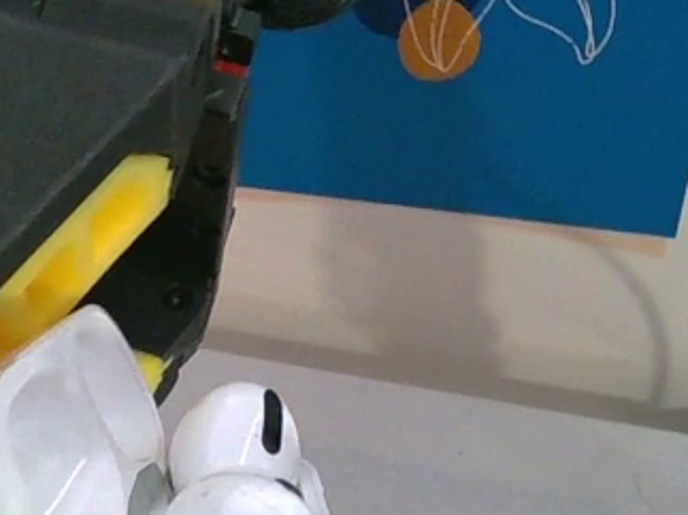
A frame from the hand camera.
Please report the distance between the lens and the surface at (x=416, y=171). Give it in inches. Depth: 27.7 inches.
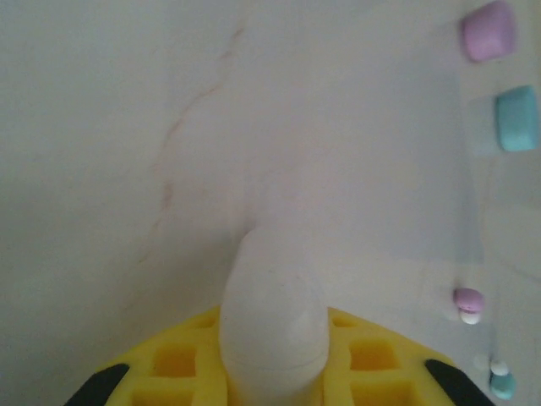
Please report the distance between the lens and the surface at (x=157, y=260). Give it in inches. Depth: 3.7 inches.
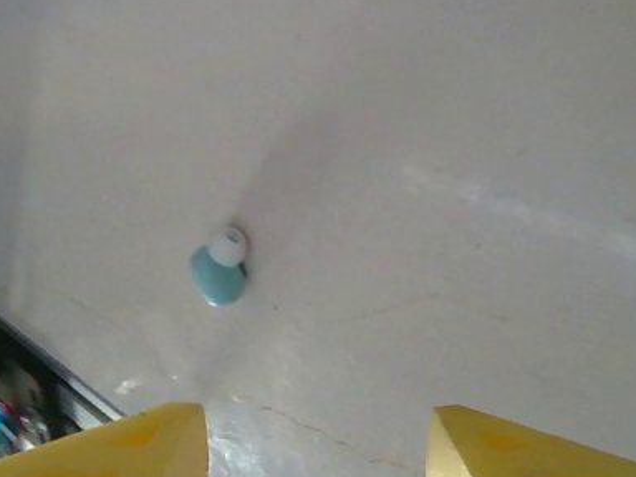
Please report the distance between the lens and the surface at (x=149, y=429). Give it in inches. Depth: 3.2 inches.
